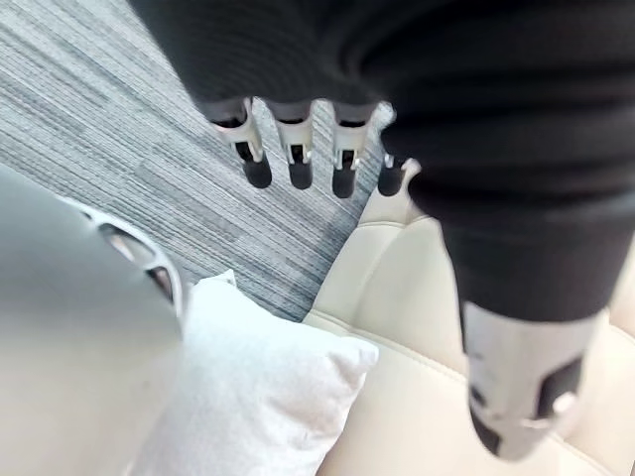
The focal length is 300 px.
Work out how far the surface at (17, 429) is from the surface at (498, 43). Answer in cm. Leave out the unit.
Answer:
20.5
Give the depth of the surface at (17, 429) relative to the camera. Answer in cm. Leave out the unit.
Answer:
12.5
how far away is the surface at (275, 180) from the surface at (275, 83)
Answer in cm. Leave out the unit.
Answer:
51.1
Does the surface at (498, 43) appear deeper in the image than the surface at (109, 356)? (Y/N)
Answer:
N
